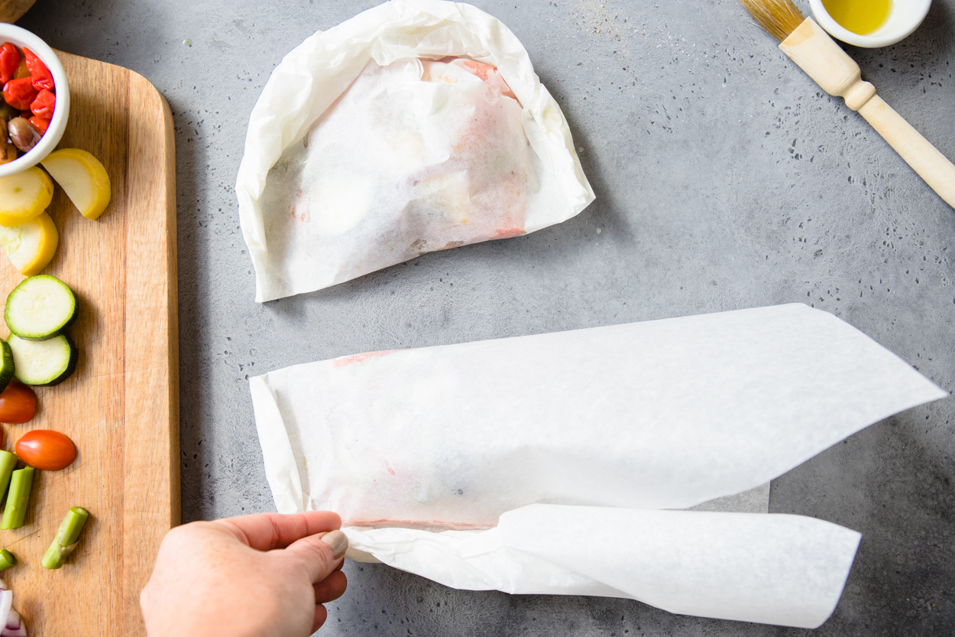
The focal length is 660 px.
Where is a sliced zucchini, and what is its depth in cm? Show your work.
Position in the image: (43, 359)
Edge pixels: (14, 359), (76, 359)
Apparent span = 76 - 14 = 62 px
Physical span ~ 3.6 cm
Distance from the camera = focal length * physical span / apparent span = 660 * 3.6 / 62 = 38.3 cm
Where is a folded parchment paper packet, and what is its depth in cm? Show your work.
Position in the image: (593, 457)
Edge pixels: (268, 457), (942, 395)
Apparent span = sqrt((942 - 268)**2 + (457 - 395)**2) = 677 px
Physical span ~ 33.6 cm
Distance from the camera = focal length * physical span / apparent span = 660 * 33.6 / 677 = 32.8 cm
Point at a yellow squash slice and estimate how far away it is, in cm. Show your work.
Position in the image: (80, 180)
Edge pixels: (56, 150), (104, 209)
Apparent span = sqrt((104 - 56)**2 + (209 - 150)**2) = 76 px
Physical span ~ 4.4 cm
Distance from the camera = focal length * physical span / apparent span = 660 * 4.4 / 76 = 38.2 cm
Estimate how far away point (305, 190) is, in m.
0.395
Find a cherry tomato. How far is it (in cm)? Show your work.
Position in the image: (46, 450)
Edge pixels: (16, 445), (76, 454)
Apparent span = sqrt((76 - 16)**2 + (454 - 445)**2) = 61 px
Physical span ~ 3.4 cm
Distance from the camera = focal length * physical span / apparent span = 660 * 3.4 / 61 = 36.8 cm
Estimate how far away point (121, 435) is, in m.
0.388
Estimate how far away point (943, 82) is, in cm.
39.2
